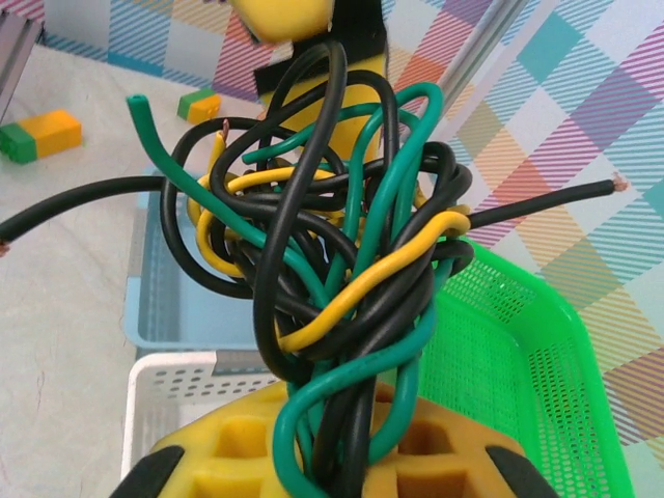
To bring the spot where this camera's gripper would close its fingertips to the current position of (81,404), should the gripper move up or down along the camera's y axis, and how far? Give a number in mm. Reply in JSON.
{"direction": "down", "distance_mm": 96}

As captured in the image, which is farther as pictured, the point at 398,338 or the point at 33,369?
the point at 33,369

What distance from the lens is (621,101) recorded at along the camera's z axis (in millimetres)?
571

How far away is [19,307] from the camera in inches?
14.49

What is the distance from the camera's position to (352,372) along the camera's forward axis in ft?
0.198

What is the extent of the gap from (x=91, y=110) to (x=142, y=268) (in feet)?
1.102

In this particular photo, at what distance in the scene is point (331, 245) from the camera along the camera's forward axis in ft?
0.249

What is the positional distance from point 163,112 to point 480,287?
0.549m

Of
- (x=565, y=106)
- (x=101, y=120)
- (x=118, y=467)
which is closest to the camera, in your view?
(x=118, y=467)

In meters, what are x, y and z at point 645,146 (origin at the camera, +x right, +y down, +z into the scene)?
(0.425, -0.138, 0.539)

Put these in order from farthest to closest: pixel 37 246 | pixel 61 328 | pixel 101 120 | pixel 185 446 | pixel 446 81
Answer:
1. pixel 446 81
2. pixel 101 120
3. pixel 37 246
4. pixel 61 328
5. pixel 185 446

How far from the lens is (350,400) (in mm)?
61

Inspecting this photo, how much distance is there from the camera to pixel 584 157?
1.999 ft

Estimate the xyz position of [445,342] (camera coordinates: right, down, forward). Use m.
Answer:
(0.165, 0.129, 0.567)

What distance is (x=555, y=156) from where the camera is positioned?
65.2cm

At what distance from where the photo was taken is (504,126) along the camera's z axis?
74.6 centimetres

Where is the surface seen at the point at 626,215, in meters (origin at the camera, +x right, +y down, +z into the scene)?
(0.409, -0.048, 0.552)

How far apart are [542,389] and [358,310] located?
0.606m

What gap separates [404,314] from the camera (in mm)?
65

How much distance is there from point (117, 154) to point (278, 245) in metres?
0.551

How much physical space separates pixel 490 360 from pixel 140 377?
470 millimetres

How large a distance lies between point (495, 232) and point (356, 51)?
2.090 feet

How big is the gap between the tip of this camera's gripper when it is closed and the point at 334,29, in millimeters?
156

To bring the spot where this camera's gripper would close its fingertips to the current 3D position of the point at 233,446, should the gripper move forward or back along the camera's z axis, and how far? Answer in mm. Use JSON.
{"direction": "back", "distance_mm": 21}

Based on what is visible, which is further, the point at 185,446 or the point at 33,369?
the point at 33,369

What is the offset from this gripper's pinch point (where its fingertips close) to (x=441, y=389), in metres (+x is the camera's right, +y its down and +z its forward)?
(0.143, 0.141, 0.421)

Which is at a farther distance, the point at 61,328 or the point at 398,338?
the point at 61,328
